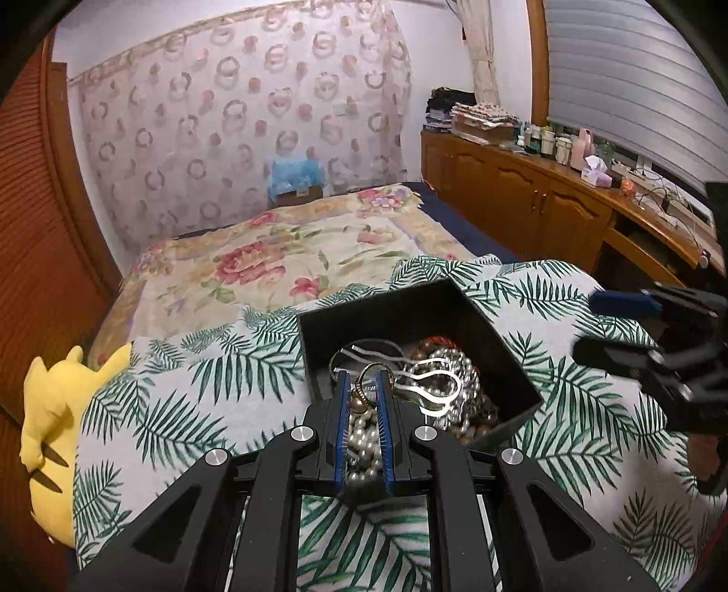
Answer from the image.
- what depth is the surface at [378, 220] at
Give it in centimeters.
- roughly 109.4 cm
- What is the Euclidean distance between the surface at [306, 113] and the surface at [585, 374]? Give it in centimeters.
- roughly 196.8 cm
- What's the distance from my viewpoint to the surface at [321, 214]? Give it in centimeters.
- roughly 115.2 cm
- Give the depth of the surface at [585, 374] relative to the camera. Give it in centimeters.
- roughly 20.2 cm
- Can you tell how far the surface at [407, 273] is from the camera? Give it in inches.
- roughly 24.6 in
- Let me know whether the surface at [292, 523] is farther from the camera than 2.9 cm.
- yes
